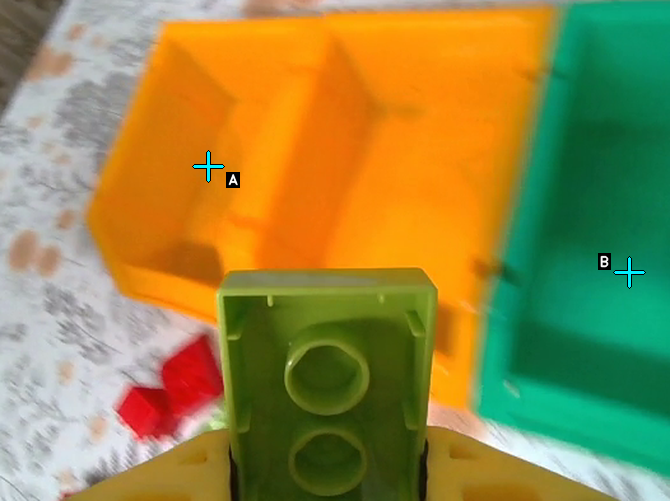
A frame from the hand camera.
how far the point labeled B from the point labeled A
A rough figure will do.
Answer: around 280 mm
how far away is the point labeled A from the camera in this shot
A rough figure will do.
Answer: around 371 mm
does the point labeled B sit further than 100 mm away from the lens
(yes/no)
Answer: yes
